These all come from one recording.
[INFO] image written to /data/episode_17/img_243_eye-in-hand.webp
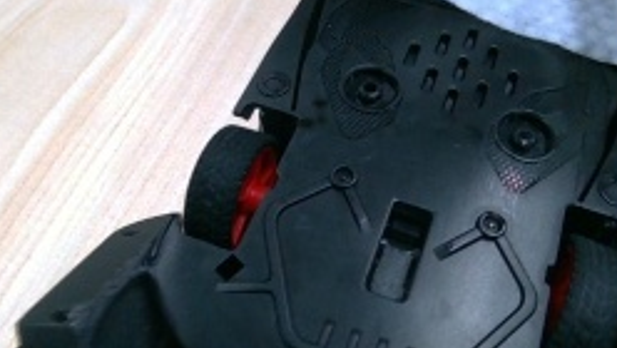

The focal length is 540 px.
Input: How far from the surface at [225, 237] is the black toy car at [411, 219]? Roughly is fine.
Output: 1 inch
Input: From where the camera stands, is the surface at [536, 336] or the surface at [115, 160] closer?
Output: the surface at [536, 336]
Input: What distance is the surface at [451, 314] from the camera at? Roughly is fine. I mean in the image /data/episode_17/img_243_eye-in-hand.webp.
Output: 3 inches
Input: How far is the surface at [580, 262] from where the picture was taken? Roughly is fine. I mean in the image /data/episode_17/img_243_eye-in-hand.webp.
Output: 3 inches
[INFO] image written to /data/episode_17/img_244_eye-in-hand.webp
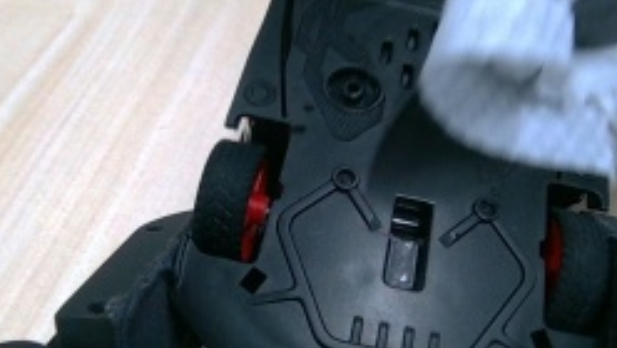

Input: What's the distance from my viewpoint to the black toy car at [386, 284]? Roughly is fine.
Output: 3 inches
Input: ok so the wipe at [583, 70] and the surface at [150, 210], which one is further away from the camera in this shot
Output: the surface at [150, 210]
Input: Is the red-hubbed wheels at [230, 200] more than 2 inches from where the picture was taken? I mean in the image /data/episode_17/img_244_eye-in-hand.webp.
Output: yes
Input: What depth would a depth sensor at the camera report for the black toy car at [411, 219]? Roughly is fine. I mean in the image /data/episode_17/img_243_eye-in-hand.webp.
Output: 3 inches
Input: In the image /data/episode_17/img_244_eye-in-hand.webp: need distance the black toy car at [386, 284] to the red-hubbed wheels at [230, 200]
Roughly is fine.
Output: 1 inch
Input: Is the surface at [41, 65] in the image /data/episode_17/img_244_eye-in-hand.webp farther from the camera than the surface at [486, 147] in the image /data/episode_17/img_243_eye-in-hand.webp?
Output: yes
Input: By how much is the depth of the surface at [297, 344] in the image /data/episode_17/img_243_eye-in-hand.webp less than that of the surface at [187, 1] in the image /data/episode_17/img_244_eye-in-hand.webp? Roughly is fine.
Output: 4 inches
